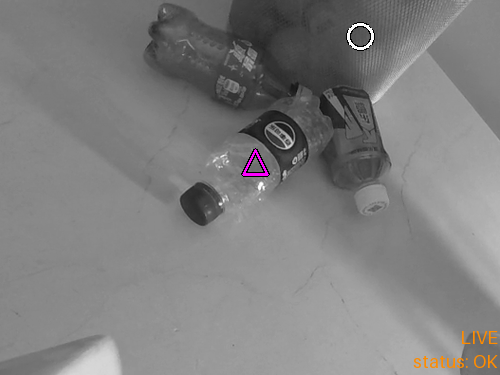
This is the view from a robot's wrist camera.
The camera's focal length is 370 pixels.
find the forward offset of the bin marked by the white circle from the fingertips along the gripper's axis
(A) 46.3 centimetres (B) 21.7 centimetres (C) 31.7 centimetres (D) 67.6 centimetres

C

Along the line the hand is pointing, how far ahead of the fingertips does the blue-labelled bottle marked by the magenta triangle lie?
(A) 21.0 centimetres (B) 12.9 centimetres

A

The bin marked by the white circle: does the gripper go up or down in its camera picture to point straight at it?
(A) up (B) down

A

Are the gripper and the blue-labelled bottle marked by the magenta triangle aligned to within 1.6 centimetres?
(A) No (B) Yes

A

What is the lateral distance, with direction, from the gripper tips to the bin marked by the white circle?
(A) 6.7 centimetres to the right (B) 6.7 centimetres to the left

A

